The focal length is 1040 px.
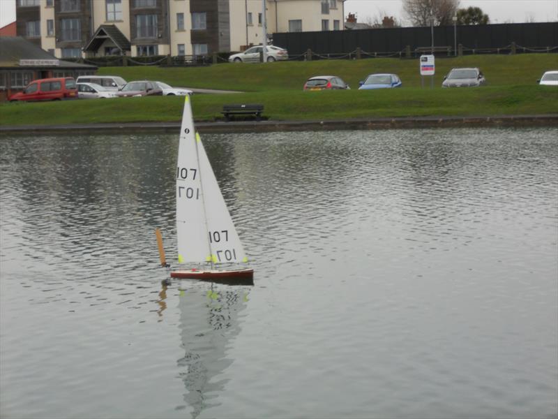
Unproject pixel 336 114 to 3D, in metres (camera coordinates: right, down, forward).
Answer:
(2.70, -4.47, 48.91)

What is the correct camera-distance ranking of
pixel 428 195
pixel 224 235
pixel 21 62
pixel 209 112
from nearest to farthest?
pixel 224 235 → pixel 428 195 → pixel 209 112 → pixel 21 62

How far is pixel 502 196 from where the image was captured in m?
25.3

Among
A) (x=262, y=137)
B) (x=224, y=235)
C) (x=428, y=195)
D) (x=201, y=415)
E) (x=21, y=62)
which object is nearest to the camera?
(x=201, y=415)

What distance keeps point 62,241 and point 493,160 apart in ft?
51.1

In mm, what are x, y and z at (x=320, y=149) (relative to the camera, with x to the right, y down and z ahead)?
(1476, -2145, 37031)

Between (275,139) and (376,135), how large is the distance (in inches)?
160

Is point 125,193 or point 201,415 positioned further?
point 125,193

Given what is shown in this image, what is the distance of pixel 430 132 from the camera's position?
139 ft

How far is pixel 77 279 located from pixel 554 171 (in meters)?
15.9

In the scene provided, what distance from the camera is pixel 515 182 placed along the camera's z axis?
27.4 m

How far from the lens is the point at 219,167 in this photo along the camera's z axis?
106 ft

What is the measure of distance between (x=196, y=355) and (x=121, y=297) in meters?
3.18

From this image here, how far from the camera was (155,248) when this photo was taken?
67.5 ft

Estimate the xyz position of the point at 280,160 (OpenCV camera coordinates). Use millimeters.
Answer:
(34, -1598, 33844)

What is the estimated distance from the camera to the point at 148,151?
125ft

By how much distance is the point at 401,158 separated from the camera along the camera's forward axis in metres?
33.5

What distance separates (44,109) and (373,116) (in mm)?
18435

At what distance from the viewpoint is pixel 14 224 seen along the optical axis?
2362cm

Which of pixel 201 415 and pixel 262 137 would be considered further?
pixel 262 137

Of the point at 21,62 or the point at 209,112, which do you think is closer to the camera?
the point at 209,112

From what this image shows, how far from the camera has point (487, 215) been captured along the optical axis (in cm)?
2281

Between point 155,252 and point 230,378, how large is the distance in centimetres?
757
